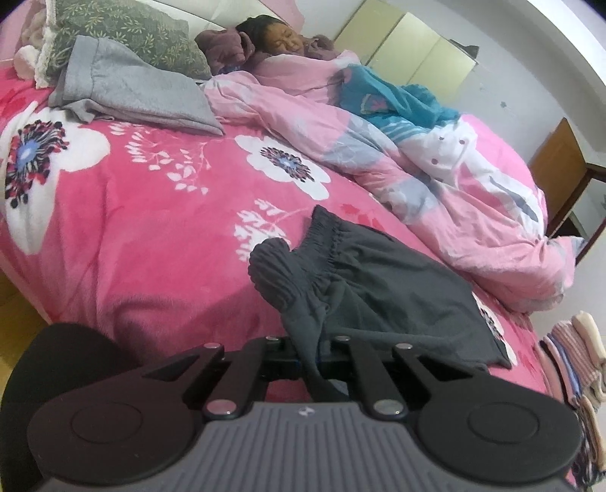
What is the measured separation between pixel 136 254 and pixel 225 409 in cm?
18.4

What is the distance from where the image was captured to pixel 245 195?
358mm

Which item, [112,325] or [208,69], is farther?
[208,69]

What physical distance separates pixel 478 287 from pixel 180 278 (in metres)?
0.803

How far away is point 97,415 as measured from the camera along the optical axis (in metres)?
0.047

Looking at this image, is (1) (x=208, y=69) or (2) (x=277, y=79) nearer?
(1) (x=208, y=69)

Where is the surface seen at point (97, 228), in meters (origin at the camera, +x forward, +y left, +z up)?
(0.191, 0.174, 0.027)

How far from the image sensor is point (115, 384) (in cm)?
6.0

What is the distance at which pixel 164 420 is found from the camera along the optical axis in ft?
0.169

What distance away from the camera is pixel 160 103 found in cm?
36.0

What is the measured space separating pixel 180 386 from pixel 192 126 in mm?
466

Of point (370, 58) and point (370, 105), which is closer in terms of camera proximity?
point (370, 105)

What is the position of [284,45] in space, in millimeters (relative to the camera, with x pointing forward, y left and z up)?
(793, 71, 759)

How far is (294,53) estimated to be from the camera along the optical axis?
816mm

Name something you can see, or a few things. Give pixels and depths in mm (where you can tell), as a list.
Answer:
- bed (144, 235): 211 mm
- green floral pillow (132, 34)
- rumpled pink quilt (435, 181): 815 mm
- grey folded garment (125, 90): 301 mm
- person (280, 38): 770 mm

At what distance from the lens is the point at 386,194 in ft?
2.509

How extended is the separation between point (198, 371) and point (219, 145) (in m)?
0.466

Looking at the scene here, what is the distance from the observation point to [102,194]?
0.209 m
